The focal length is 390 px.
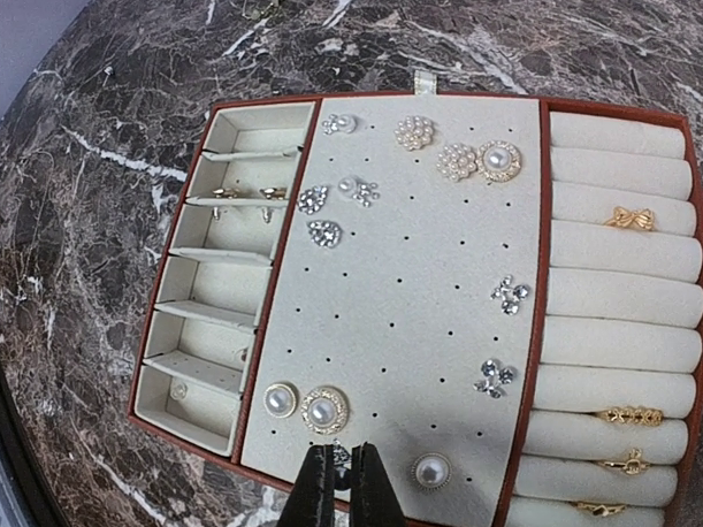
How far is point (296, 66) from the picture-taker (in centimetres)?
20.0

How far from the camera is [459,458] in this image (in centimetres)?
10.5

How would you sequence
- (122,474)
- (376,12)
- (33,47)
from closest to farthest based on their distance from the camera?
1. (122,474)
2. (376,12)
3. (33,47)

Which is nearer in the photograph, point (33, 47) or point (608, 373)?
point (608, 373)

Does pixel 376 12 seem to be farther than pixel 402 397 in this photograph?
Yes

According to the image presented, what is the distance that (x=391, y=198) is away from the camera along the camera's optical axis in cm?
13.4

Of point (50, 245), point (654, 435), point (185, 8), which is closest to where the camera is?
point (654, 435)

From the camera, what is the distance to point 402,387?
0.116 m

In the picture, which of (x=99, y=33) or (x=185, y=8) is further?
(x=99, y=33)

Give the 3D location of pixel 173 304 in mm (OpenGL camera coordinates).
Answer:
(-77, -18, -159)

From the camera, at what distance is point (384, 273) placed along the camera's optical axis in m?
0.128

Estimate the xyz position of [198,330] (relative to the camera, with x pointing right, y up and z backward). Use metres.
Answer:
(-0.069, -0.030, -0.167)

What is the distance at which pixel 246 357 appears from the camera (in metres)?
0.136

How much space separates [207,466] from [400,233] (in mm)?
130

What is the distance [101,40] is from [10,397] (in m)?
0.359

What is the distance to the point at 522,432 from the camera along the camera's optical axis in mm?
101

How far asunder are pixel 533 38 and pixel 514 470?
0.188m

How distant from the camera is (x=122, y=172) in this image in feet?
0.739

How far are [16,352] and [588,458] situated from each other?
35.1 centimetres

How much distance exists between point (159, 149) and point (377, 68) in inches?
5.51

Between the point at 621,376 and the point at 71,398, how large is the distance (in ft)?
0.891

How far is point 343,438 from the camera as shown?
0.383 ft

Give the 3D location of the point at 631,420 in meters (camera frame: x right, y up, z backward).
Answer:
(0.084, -0.047, -0.091)
